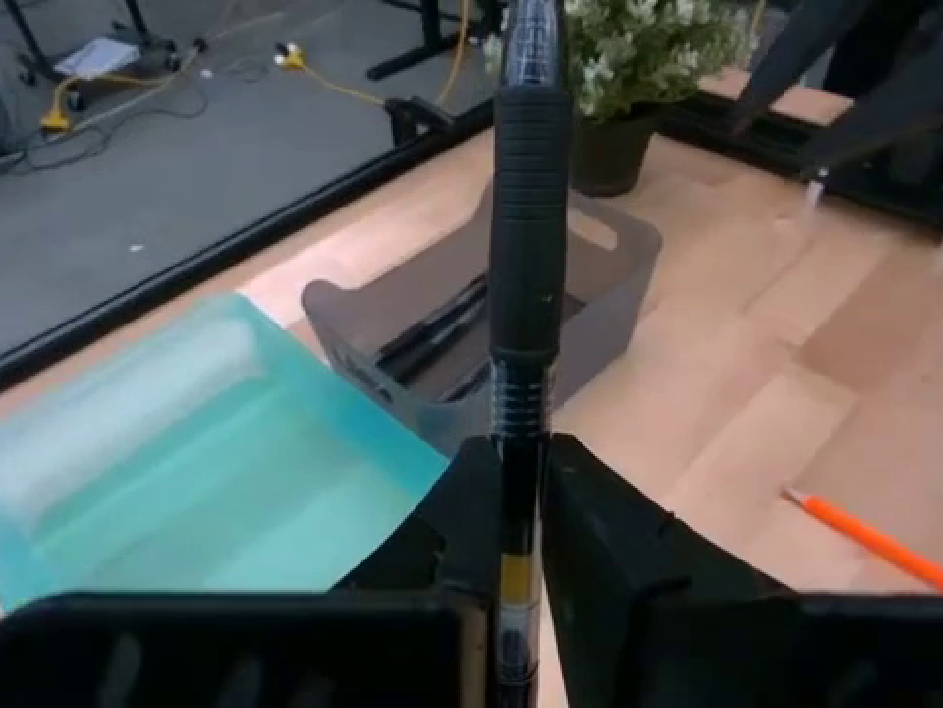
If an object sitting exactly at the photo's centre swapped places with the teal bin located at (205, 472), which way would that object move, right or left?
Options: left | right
left
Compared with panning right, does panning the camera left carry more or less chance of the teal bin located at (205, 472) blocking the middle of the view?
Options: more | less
more
